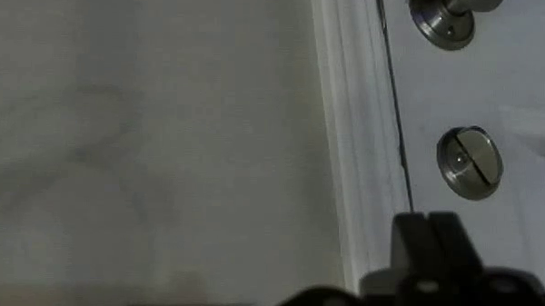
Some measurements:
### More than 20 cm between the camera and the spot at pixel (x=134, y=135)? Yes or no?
Yes

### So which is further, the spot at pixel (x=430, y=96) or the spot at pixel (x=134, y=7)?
spot at pixel (x=430, y=96)

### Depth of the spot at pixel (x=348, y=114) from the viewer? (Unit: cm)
48.2

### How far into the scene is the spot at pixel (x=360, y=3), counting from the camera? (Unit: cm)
52.4

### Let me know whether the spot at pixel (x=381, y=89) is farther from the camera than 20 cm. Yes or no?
Yes

